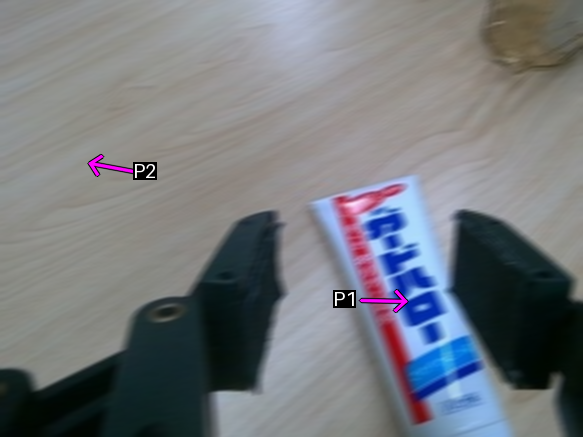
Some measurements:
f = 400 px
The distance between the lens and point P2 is 254 mm.
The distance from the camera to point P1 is 169 mm.
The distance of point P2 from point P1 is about 205 mm.
